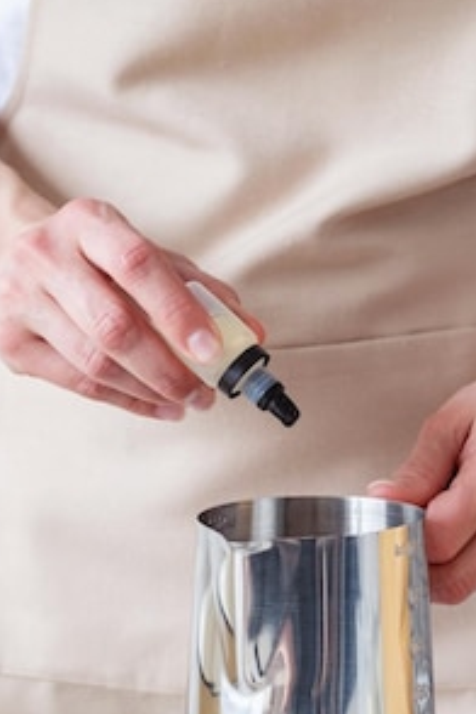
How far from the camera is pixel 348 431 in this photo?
1.20 m

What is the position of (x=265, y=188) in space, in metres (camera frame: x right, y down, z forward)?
(0.02, -0.10, 1.19)

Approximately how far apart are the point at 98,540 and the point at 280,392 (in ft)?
0.91

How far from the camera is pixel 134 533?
119 centimetres

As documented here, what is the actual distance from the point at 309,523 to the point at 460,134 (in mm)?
374

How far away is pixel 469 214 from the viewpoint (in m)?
1.23

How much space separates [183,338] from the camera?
940mm

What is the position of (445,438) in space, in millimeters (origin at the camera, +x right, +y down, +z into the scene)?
(112, 44, 1063)

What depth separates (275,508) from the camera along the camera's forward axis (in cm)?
89

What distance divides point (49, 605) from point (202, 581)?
1.34 feet

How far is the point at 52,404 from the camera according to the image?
1.21 m

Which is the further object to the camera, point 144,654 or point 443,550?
point 144,654

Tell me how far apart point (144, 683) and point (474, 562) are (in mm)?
261

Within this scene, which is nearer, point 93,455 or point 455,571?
point 455,571

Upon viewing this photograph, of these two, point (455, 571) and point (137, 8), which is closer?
point (455, 571)

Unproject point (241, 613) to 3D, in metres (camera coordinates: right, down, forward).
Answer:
(0.00, 0.10, 0.78)

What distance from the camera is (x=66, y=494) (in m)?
1.20

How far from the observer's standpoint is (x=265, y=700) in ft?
2.54

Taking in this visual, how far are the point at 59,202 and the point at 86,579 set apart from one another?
235 millimetres

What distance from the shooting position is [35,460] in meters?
1.21

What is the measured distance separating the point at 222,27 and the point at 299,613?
510 mm
